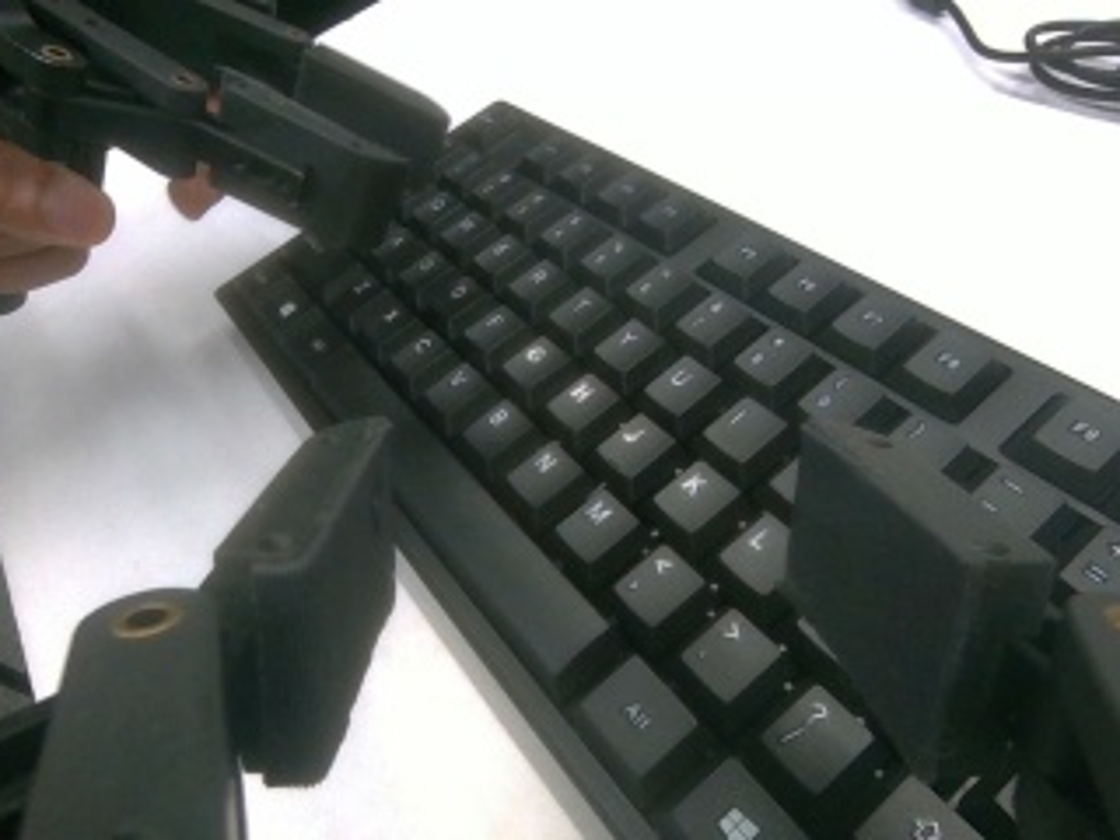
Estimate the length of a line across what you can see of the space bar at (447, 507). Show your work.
Real span ~ 1.7 cm
Endpoints: (420, 530), (477, 484)
Apparent span = sqrt((477 - 420)**2 + (530 - 484)**2) = 73 px
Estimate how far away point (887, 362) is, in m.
0.17
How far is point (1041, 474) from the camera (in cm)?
14.5
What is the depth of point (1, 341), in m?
0.30
